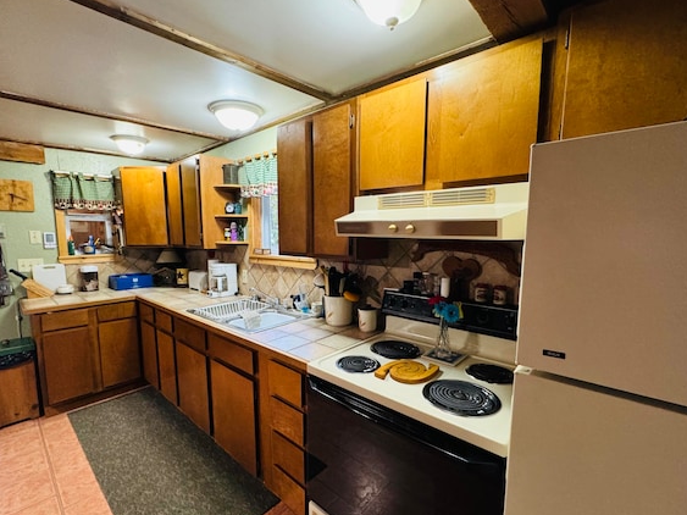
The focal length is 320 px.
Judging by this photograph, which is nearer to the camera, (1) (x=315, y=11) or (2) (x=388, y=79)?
(1) (x=315, y=11)

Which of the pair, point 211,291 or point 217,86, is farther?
point 211,291

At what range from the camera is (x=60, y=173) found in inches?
123

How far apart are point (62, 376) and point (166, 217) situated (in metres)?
1.63

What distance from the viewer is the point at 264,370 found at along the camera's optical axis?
5.52ft

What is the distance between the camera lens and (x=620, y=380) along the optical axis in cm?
67

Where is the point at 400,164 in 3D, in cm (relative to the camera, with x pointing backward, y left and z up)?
(-147, -26, 42)

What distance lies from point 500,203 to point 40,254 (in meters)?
3.96

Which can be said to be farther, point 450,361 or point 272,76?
point 272,76

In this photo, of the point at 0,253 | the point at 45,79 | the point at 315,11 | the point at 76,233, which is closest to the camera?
the point at 315,11

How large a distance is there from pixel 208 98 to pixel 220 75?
13.7 inches

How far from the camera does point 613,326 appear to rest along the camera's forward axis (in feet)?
2.21

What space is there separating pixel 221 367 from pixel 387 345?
1.08m

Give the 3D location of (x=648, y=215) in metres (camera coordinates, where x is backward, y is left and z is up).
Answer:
(-0.64, -0.60, 0.08)

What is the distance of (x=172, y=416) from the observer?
8.56 ft

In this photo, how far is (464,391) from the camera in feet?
3.81

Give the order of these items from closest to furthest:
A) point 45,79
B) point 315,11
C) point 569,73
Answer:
point 569,73
point 315,11
point 45,79

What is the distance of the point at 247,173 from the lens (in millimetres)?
2765

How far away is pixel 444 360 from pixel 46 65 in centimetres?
246

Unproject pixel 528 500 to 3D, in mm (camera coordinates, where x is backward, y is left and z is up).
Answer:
(-790, -467, -616)

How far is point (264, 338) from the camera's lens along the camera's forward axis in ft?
5.74

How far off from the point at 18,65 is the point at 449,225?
2.26m

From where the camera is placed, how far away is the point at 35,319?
255 cm
